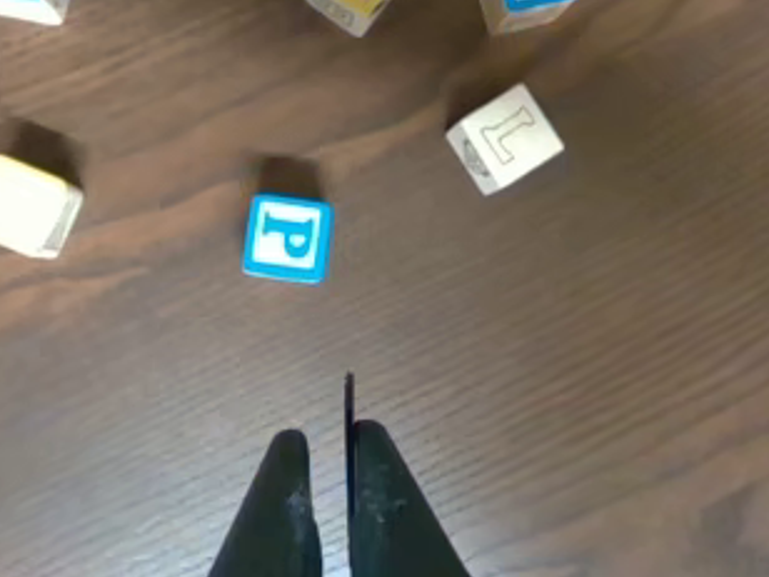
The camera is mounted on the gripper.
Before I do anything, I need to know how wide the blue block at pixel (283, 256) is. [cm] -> approx. 3.1 centimeters
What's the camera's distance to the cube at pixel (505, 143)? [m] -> approx. 0.313 meters
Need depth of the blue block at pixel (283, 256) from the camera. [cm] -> approx. 30.4 centimeters
